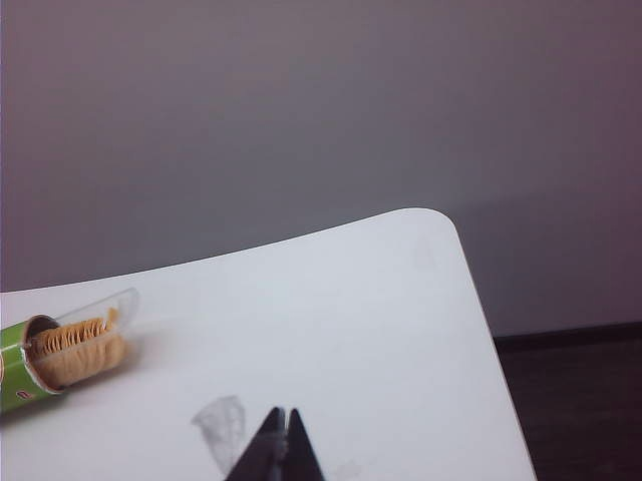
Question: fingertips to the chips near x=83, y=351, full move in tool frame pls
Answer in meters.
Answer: 0.189 m left, 0.185 m down, 0.198 m forward

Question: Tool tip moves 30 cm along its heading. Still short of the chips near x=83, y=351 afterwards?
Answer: nope

